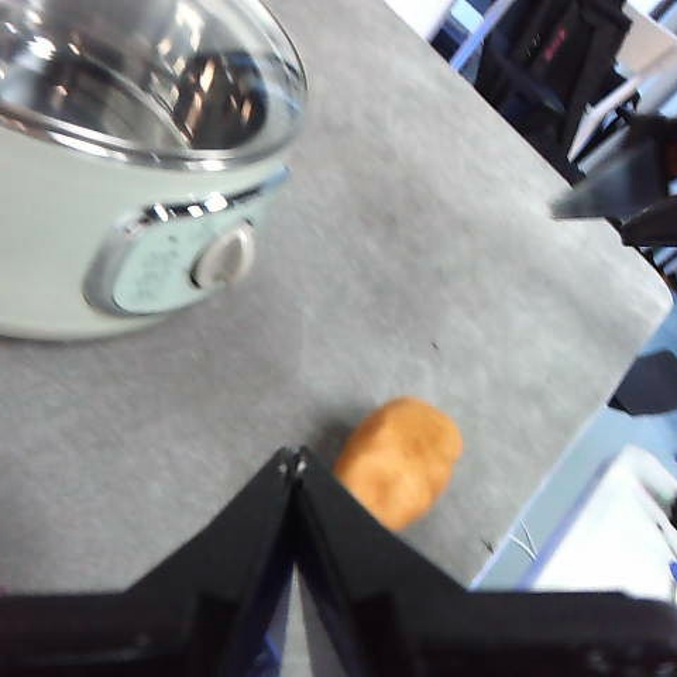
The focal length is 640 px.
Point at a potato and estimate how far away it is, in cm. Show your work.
Pixel: (398, 460)
Opposite edges: (365, 419), (440, 494)
Span in the image = √((440 − 365)² + (494 − 419)²) = 106 px
Real span ≈ 5.8 cm
Depth = focal length × real span / span in the image = 640 × 5.8 / 106 = 35.0 cm
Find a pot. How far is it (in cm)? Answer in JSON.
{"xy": [41, 199], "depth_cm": 24.5}
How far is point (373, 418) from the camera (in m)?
0.368
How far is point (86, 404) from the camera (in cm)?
32.7
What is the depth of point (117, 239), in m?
0.269
